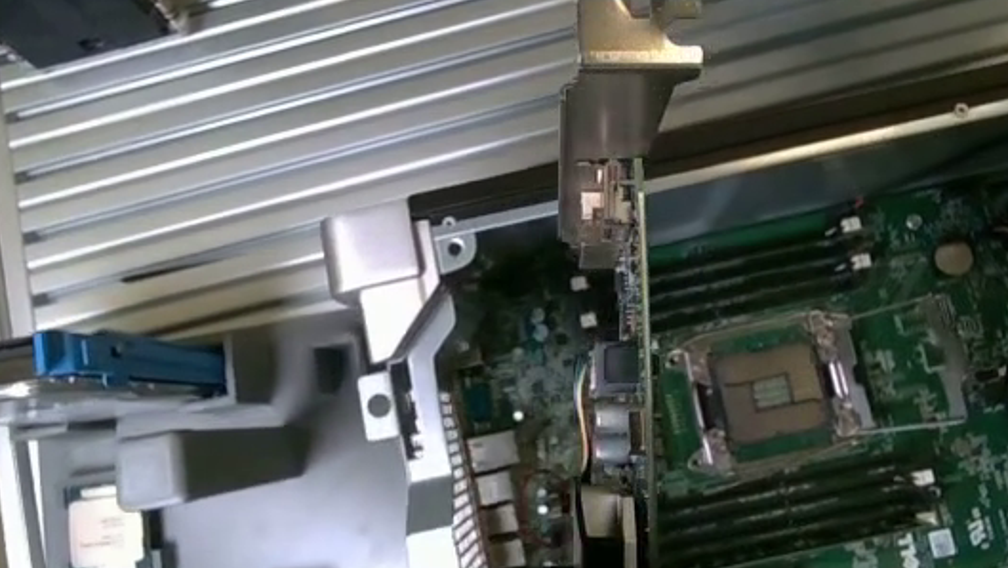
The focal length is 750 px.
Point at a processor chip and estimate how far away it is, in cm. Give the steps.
Pixel: (772, 393)
Edge pixels: (720, 404), (820, 381)
Size in the image = sqrt((820 - 720)^2 + (404 - 381)^2) = 103 px
True size ≈ 5.4 cm
Distance = focal length * true size / size in the image = 750 * 5.4 / 103 = 39.3 cm
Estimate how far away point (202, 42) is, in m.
0.47
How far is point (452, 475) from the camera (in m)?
0.27
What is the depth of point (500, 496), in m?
0.38
